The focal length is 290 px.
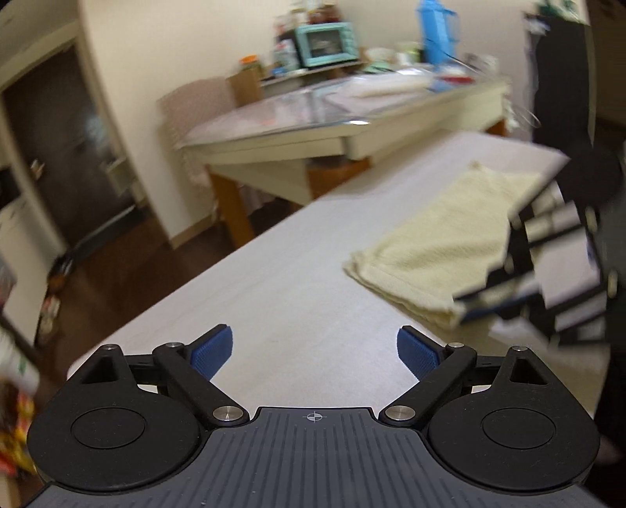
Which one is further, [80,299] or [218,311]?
[80,299]

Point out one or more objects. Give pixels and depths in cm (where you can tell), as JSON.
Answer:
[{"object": "white table", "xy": [273, 293], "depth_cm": 27.4}, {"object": "chair", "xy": [195, 105], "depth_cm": 135.4}, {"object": "cream towel", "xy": [438, 242], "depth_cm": 26.7}, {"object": "blue flask", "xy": [434, 31], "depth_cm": 80.9}, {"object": "glass-topped wooden table", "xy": [313, 121]}, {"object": "teal oven", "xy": [326, 42], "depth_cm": 149.6}]

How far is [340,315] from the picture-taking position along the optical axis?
0.766ft

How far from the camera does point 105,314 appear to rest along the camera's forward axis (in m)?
1.382

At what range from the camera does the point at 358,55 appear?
160.8 cm

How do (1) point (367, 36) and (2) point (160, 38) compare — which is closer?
(2) point (160, 38)

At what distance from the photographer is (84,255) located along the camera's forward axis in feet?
7.093

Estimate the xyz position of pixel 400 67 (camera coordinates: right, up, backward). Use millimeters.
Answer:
(348, 757, -951)

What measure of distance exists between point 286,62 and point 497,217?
1.741 meters

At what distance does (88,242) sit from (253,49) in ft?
7.730

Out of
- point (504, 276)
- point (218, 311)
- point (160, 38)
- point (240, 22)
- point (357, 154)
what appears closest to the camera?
point (504, 276)

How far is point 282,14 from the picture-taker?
141.0 centimetres

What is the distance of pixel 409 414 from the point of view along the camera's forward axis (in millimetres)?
59

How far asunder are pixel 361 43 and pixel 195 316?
2003 millimetres

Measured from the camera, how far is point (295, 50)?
4.776 feet

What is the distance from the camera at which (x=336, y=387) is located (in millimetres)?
183

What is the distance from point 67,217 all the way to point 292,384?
10.651 ft

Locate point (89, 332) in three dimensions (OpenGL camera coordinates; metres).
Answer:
(-1.286, -0.436, -1.278)
